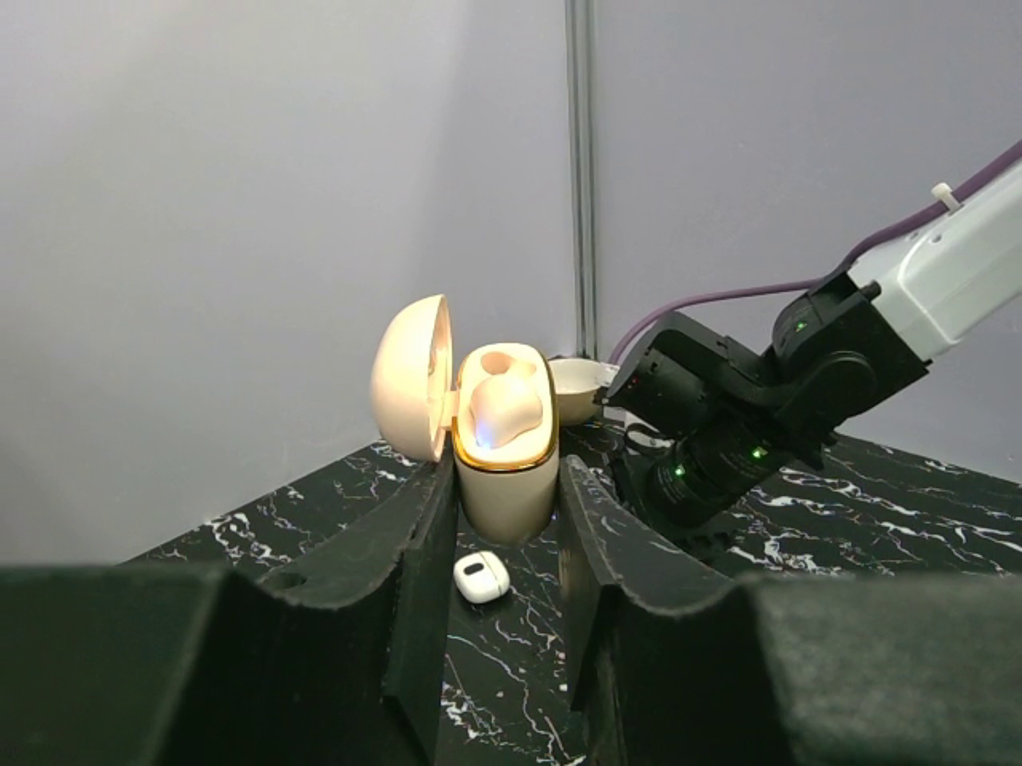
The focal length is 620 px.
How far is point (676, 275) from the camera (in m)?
0.934
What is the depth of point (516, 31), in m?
0.833
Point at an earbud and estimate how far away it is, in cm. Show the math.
Location: (505, 399)
Opposite edges: (473, 411), (538, 397)
Size in the image = sqrt((538 - 473)^2 + (411 - 397)^2) = 66 px
True size ≈ 1.4 cm
Distance = focal length * true size / size in the image = 620 * 1.4 / 66 = 13.2 cm
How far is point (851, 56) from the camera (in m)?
0.684
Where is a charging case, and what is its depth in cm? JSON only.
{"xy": [508, 482], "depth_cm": 12.7}
